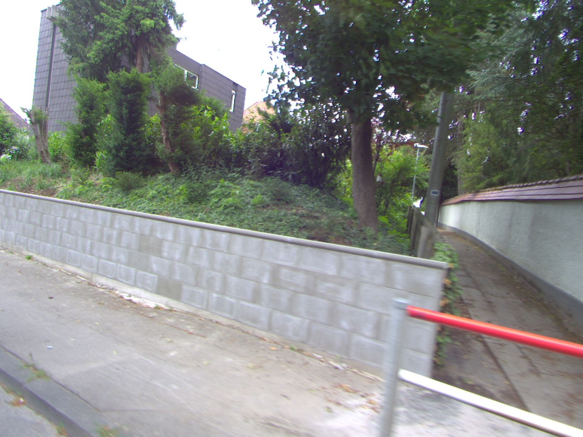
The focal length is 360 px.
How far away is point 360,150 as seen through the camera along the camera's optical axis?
7.66 meters

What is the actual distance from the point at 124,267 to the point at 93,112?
770 centimetres

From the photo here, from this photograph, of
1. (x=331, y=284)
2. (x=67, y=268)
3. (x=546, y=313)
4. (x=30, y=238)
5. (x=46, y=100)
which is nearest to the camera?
(x=331, y=284)

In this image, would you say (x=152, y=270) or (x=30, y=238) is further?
(x=30, y=238)

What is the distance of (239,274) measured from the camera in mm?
4347

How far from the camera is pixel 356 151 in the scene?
7701mm

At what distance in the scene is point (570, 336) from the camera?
488cm

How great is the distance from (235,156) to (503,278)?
731 centimetres

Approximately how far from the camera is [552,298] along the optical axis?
6.16 m

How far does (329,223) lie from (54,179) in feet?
31.9

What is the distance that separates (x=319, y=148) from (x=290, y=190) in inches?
52.0

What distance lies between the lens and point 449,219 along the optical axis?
25019 mm

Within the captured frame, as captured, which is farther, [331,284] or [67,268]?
[67,268]

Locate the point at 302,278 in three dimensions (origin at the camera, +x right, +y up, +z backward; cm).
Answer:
(12, -63, -390)

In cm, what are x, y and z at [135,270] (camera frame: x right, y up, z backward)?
(-235, -75, -539)

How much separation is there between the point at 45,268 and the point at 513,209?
1058 cm

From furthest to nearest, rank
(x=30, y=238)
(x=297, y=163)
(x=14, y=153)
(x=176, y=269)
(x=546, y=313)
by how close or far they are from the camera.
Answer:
(x=14, y=153)
(x=297, y=163)
(x=30, y=238)
(x=546, y=313)
(x=176, y=269)

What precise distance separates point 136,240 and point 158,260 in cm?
57

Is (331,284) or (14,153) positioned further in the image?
(14,153)

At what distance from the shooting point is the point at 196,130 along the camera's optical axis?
1054 cm

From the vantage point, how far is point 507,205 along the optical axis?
32.5ft

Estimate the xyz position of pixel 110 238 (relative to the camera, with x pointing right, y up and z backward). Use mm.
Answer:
(-2909, -305, -5760)

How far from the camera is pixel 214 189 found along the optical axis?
8528 millimetres
